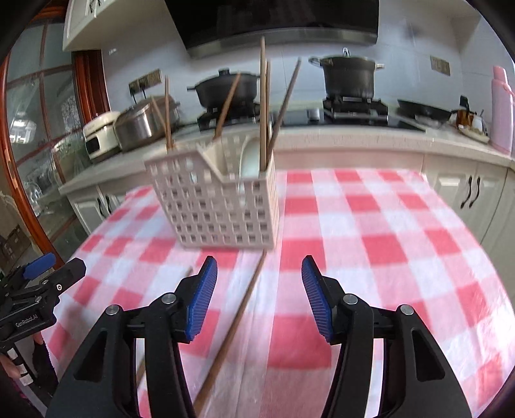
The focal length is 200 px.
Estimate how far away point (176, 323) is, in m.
0.062
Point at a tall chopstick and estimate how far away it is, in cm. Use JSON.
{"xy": [277, 123], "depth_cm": 21.7}
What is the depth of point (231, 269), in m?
0.240
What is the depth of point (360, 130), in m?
0.403
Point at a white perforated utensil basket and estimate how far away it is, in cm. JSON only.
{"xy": [211, 208], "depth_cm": 22.8}
